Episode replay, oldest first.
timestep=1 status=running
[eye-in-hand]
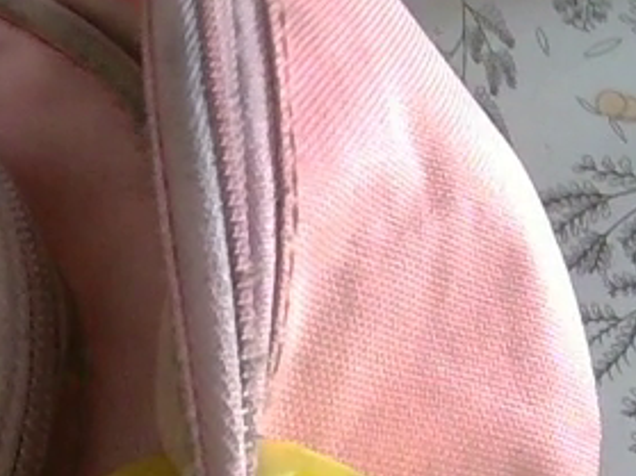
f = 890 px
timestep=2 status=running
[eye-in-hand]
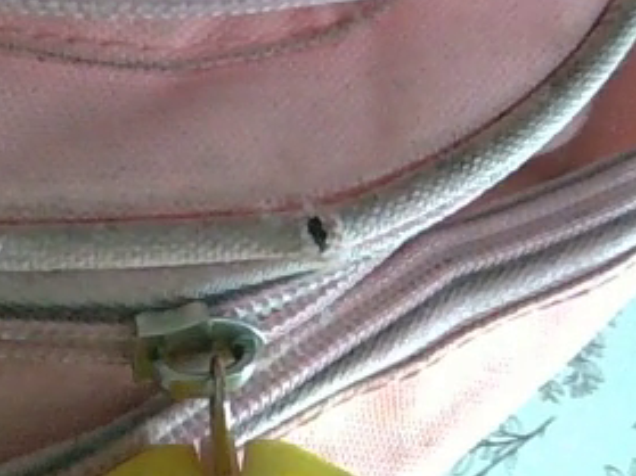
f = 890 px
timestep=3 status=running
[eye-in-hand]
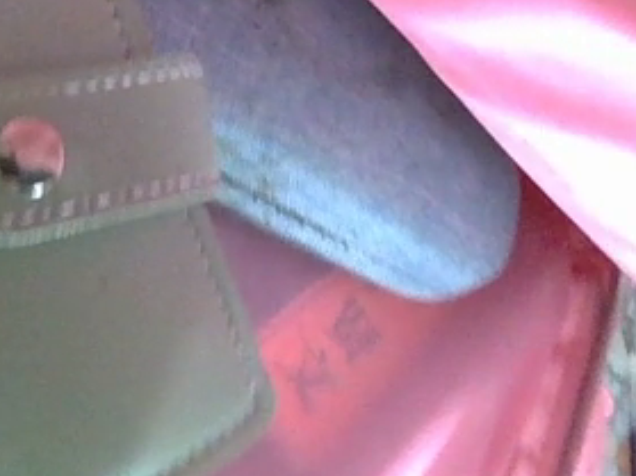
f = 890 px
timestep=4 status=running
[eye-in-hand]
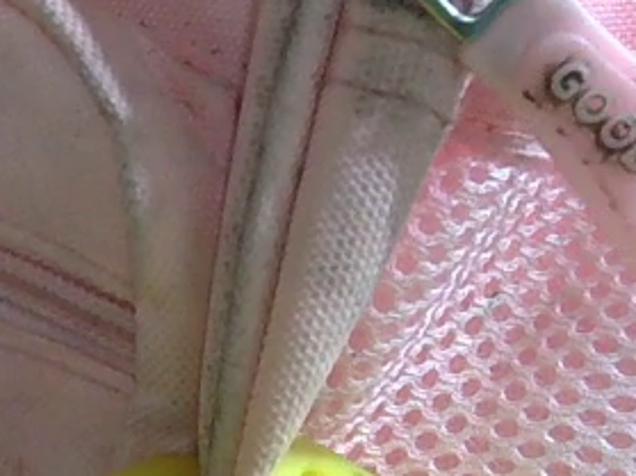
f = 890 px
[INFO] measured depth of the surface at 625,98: 7.1cm
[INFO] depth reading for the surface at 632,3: 9.6cm
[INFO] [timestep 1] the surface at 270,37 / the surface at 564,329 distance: 5.8cm
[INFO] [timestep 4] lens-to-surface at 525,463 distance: 8.9cm
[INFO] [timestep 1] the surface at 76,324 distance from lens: 11.0cm
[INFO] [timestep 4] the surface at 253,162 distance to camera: 7.8cm
